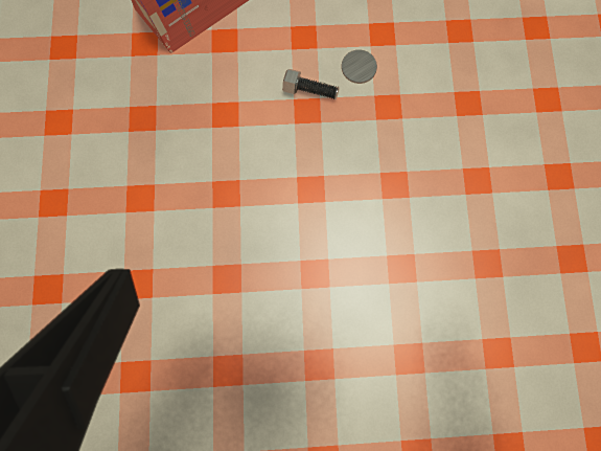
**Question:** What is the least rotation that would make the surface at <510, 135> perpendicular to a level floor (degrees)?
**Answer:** 90

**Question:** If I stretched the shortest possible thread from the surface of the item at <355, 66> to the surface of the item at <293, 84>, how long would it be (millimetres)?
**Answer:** 10

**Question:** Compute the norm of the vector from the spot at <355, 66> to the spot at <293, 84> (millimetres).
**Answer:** 40

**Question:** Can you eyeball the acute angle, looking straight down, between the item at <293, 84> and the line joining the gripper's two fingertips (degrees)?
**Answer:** 17

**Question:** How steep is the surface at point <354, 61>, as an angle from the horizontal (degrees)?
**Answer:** 0

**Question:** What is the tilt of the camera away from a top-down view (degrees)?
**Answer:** 12

